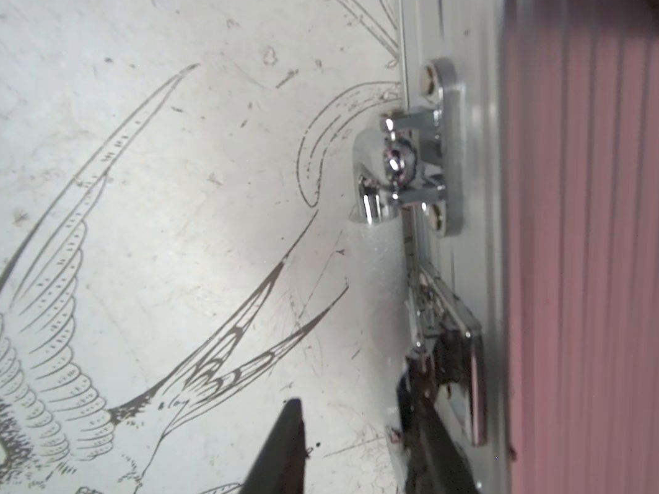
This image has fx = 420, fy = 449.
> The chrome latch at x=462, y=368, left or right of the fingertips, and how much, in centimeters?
2.5 cm right or so.
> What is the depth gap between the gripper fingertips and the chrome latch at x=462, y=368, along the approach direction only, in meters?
About 0.008 m along the axis.
